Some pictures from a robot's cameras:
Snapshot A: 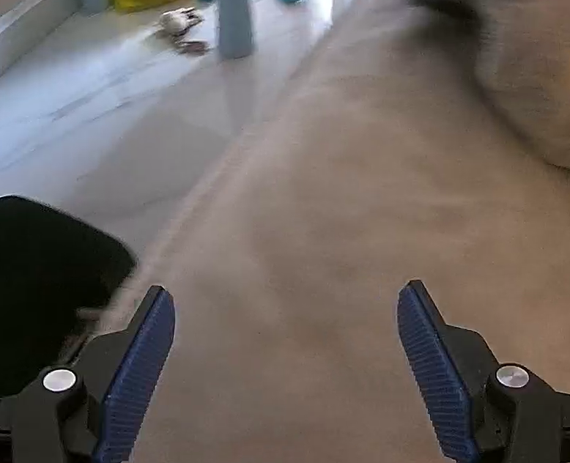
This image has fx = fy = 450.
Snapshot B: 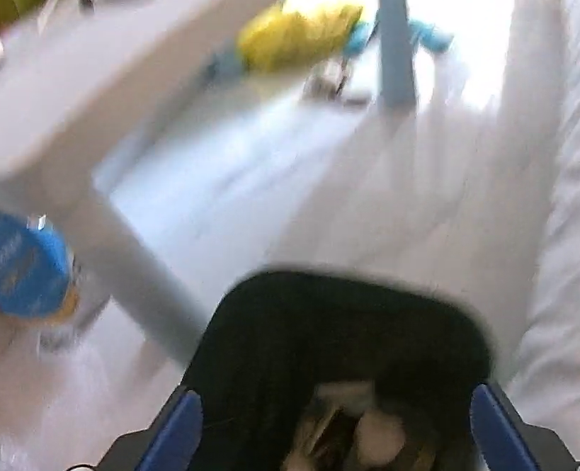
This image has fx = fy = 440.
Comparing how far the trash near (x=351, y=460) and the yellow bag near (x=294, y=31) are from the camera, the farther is the yellow bag.
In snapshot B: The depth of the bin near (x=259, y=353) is 40.8 centimetres.
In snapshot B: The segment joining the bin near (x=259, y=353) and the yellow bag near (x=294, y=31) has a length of 83.7 centimetres.
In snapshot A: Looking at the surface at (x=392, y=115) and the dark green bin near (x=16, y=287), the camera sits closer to the surface at (x=392, y=115).
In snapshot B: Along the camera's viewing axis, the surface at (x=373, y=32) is 104.5 centimetres out.
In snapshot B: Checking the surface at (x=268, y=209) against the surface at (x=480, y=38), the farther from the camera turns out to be the surface at (x=480, y=38).
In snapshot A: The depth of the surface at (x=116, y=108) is 84.5 centimetres.
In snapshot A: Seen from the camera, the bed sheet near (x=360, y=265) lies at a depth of 19.7 centimetres.
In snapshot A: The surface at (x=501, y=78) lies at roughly 20.3 centimetres from the camera.
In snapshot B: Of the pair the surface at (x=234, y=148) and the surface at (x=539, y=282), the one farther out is the surface at (x=234, y=148).
